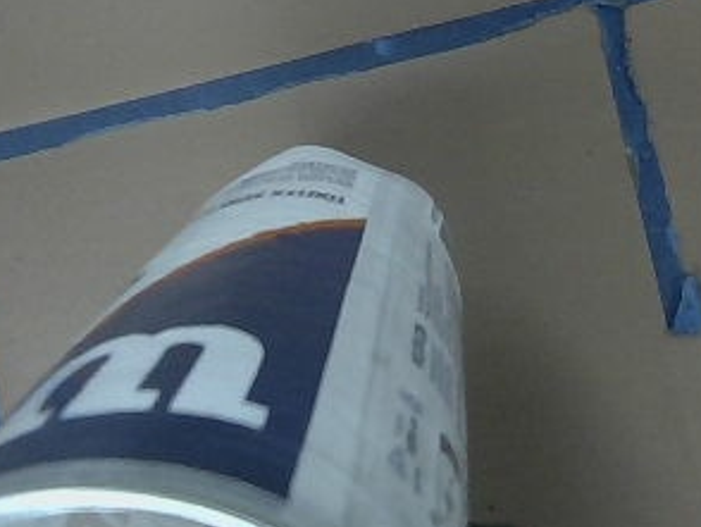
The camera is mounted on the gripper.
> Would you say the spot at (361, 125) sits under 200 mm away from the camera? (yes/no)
No.
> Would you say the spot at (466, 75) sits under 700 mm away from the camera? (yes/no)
Yes.
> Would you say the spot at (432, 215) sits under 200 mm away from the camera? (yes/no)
No.
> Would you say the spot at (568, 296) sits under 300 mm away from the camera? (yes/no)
No.
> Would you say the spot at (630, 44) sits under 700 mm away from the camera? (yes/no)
Yes.
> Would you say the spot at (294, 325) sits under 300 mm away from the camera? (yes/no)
Yes.
